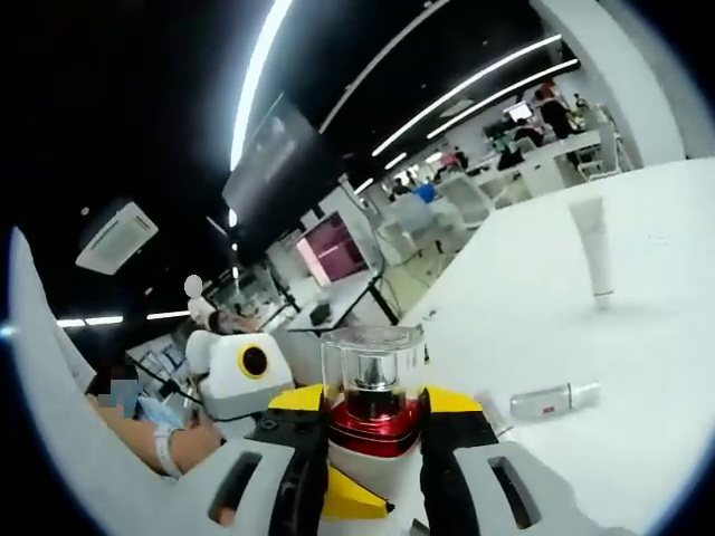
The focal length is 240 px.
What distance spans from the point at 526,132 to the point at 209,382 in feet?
14.11

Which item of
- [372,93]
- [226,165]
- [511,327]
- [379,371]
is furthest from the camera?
[372,93]

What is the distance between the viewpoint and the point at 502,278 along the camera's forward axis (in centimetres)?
53.8

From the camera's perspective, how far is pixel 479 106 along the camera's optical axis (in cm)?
370.3

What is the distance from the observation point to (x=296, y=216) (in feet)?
2.44

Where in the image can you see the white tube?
(594,251)

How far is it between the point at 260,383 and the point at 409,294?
8.491 ft

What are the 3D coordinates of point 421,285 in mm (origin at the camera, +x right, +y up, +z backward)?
(572, -63, -2687)

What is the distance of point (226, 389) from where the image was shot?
131mm

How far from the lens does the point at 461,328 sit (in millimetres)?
476

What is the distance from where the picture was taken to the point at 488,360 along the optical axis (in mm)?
355

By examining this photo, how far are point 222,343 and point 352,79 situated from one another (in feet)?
10.91

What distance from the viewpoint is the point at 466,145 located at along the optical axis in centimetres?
437.4

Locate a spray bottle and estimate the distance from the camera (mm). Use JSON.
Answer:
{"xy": [553, 400], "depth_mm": 190}

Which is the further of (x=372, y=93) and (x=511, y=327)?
(x=372, y=93)

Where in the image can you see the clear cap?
(372, 363)

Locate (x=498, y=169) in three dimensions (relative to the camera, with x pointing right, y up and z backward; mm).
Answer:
(1379, 1207, -2103)

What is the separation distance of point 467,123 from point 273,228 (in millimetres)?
5223

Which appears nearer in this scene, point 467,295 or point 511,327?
point 511,327

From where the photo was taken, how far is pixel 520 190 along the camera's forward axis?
1.89 metres
